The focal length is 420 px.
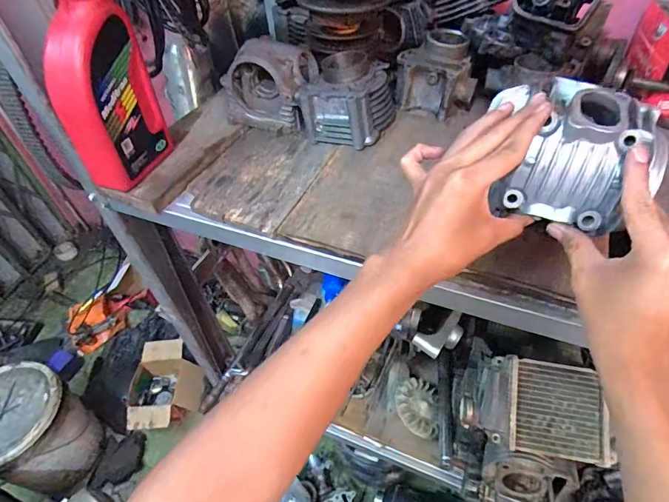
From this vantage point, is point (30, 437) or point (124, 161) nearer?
point (124, 161)

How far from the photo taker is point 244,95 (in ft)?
2.049

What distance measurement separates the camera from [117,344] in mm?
1604

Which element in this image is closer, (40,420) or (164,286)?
(164,286)

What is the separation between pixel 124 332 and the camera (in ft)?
5.361

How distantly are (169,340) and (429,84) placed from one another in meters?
1.269

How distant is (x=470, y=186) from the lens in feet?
1.029

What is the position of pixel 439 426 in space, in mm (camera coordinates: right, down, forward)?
(210, 349, 838)

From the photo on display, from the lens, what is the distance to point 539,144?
0.332m

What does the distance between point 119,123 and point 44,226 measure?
5.596 feet

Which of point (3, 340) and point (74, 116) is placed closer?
point (74, 116)

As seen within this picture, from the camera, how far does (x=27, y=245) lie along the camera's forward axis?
1.818 metres

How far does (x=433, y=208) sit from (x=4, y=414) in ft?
4.478

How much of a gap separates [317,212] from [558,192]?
10.09 inches

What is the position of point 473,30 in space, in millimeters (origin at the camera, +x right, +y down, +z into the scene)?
(202, -319, 609)

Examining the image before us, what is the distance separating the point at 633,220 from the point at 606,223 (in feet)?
0.174

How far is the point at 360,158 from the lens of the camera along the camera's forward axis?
565mm

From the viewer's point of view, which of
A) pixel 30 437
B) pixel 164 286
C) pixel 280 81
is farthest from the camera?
pixel 30 437

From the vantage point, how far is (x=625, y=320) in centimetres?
28.7

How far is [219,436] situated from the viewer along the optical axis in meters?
0.287

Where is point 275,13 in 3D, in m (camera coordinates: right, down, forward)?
(-0.108, -0.434, 0.768)

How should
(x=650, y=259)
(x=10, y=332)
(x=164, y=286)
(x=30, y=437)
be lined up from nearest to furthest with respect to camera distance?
(x=650, y=259) < (x=164, y=286) < (x=30, y=437) < (x=10, y=332)

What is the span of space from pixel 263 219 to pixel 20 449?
1082 mm
